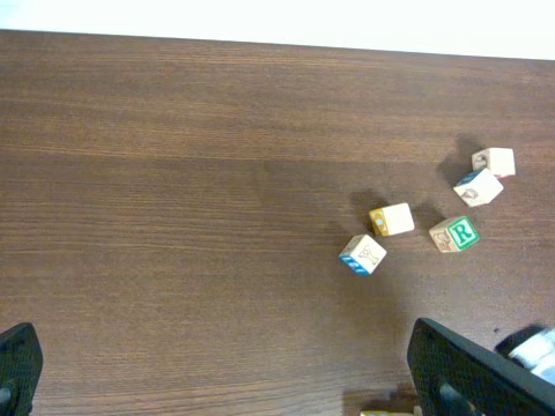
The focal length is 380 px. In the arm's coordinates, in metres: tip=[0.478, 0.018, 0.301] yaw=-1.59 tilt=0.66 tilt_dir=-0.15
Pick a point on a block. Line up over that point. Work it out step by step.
Block: pixel (363, 253)
Where the gripper would land: (194, 298)
Error right in the picture ≈ 0.174 m
Error up in the picture ≈ 0.048 m
Picture right, in the arm's axes = (cos(yaw), sin(yaw)) = (cos(-1.59), sin(-1.59)) = (-0.019, -1.000)
Picture up, in the arm's axes = (-sin(yaw), cos(yaw)) = (1.000, -0.019)
Move = error right × picture right + error up × picture up = 0.174 × (-0.019, -1.000) + 0.048 × (1.000, -0.019) = (0.045, -0.175) m
Target = tip + move = (0.478, 0.018) + (0.045, -0.175) = (0.523, -0.157) m
Length of the move = √(0.045² + (-0.175)²) = 0.181 m
Lined up already (within 0.02 m)? 0.181 ≥ 0.02, so no
